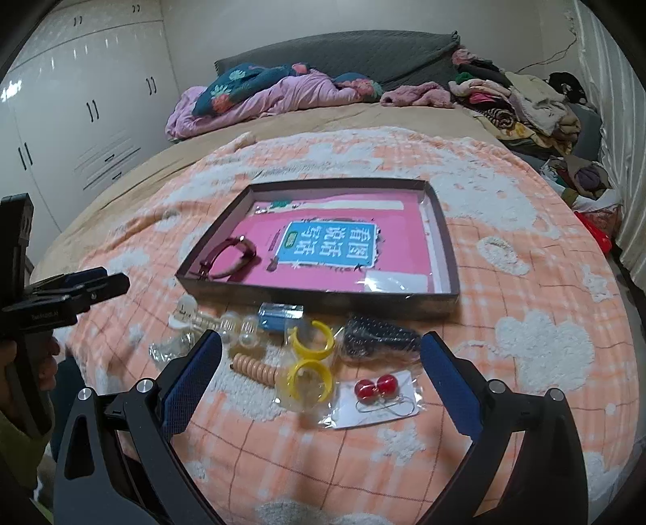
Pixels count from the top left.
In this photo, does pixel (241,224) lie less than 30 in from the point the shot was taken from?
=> Yes
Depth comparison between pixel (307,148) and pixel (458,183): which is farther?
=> Pixel (307,148)
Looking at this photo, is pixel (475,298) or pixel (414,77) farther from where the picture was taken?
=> Pixel (414,77)
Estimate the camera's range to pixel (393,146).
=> Approximately 23.3 in
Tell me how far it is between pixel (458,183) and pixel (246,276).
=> Approximately 16.2 in
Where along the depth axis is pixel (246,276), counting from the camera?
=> Approximately 11.5 in
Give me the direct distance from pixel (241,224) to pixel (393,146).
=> Approximately 18.1 in
